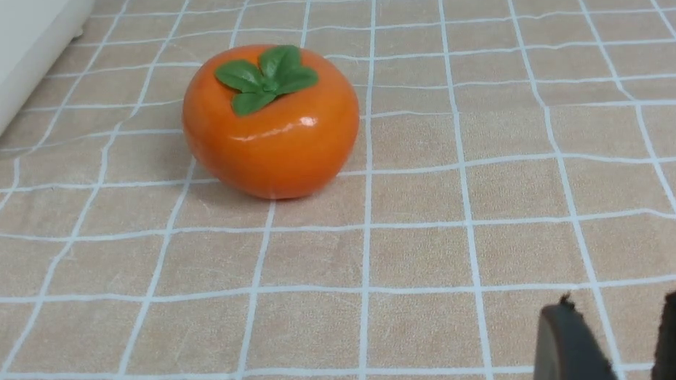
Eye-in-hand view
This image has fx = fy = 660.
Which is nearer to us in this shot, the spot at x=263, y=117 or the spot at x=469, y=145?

The spot at x=263, y=117

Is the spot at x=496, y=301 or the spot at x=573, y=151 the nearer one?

The spot at x=496, y=301

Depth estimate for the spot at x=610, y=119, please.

36.5 cm

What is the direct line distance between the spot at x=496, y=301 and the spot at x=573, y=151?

11.2 cm

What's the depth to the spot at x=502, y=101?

38.4 cm

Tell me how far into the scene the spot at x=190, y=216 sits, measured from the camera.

32.9 cm

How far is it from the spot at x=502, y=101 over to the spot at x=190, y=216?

18.9 cm

